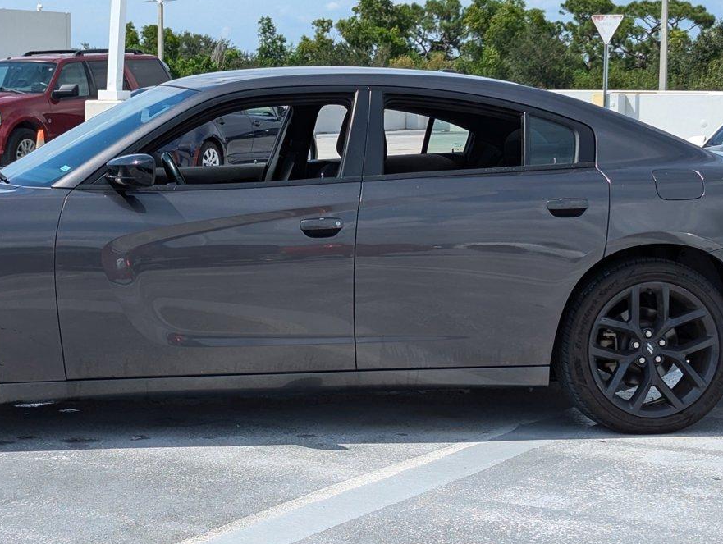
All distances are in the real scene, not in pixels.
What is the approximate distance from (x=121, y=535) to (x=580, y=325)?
94.3 inches

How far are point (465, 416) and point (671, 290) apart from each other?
1111mm

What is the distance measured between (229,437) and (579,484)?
153cm

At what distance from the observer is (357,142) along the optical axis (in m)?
6.29

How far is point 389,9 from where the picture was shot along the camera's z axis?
250 ft

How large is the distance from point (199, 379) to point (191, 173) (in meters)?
1.08

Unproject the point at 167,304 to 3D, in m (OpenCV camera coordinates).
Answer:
(-0.79, 0.13, 5.95)

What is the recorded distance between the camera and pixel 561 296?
6.36m

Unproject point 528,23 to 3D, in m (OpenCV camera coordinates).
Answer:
(9.09, -13.55, 80.53)

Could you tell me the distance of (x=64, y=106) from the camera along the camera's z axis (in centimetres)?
2285

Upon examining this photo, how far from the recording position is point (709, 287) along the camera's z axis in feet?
21.4

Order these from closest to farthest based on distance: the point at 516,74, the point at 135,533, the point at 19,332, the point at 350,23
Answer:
the point at 135,533 < the point at 19,332 < the point at 516,74 < the point at 350,23

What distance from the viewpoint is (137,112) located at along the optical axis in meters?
6.35

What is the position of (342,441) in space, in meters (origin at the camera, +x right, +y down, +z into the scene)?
(-0.08, 0.72, 6.29)

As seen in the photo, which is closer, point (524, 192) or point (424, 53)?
point (524, 192)

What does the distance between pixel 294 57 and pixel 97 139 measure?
48.4 m

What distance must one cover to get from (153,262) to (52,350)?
0.54 metres

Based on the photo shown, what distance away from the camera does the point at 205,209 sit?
6004 millimetres

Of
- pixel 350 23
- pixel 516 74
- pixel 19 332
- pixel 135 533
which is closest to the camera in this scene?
pixel 135 533

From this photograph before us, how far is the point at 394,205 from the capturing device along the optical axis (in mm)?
6191

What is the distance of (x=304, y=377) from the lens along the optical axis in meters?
6.13

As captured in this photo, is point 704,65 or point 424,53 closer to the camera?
point 704,65

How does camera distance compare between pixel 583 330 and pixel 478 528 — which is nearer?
pixel 478 528
